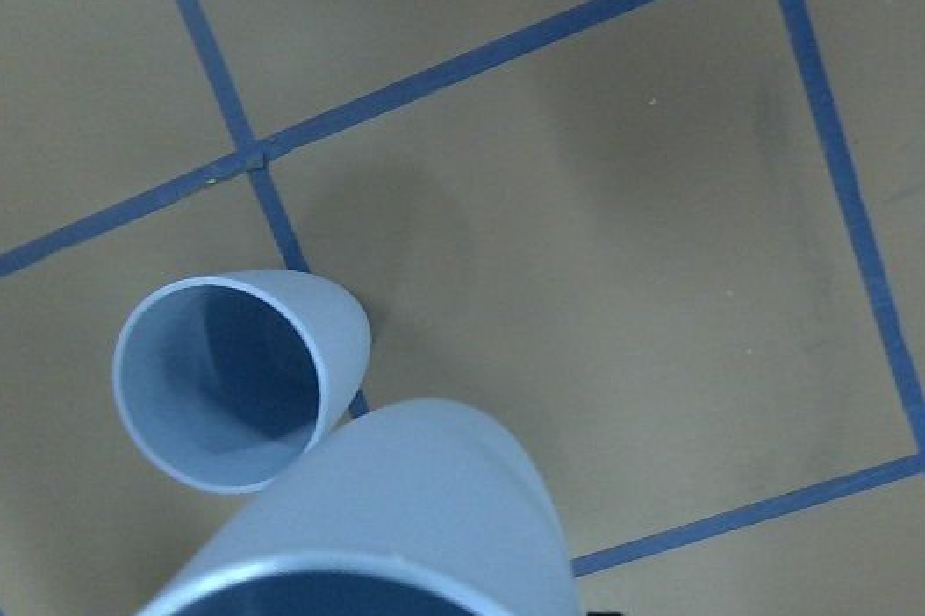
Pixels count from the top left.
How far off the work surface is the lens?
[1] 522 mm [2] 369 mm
2
